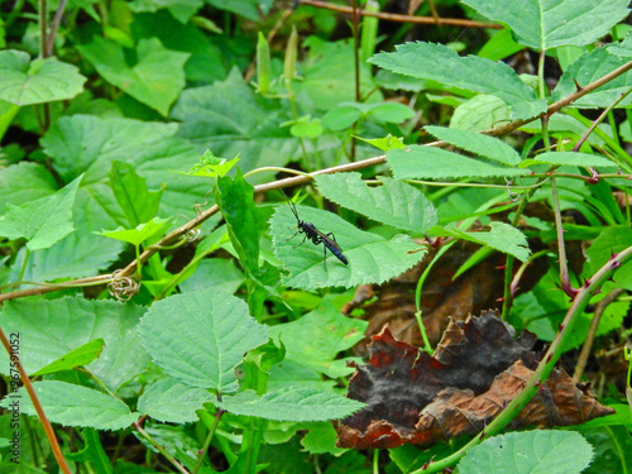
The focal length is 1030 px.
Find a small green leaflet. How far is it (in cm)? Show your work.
Pixel: (463, 75)
Endpoints: (373, 56), (545, 101)
Size in the image = sqrt((545 - 373)**2 + (101 - 56)**2) = 178 px
True size ~ 6.1 cm
Depth = focal length * true size / size in the image = 1030 * 6.1 / 178 = 35.3 cm
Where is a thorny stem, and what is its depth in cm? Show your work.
Pixel: (561, 244)
Endpoints: (551, 178), (571, 297)
Size in the image = sqrt((571 - 551)**2 + (297 - 178)**2) = 121 px
True size ~ 3.7 cm
Depth = focal length * true size / size in the image = 1030 * 3.7 / 121 = 31.5 cm
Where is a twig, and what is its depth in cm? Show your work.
Pixel: (593, 333)
Endpoints: (573, 382), (614, 288)
Size in the image = sqrt((614 - 573)**2 + (382 - 288)**2) = 103 px
True size ~ 4.0 cm
Depth = focal length * true size / size in the image = 1030 * 4.0 / 103 = 40.0 cm
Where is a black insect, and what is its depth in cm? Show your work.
Pixel: (316, 237)
Endpoints: (281, 191), (346, 264)
Size in the image = sqrt((346 - 281)**2 + (264 - 191)**2) = 98 px
True size ~ 3.2 cm
Depth = focal length * true size / size in the image = 1030 * 3.2 / 98 = 33.6 cm
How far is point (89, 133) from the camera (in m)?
0.512
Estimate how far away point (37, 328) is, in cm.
35.9
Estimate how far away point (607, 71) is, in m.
0.368
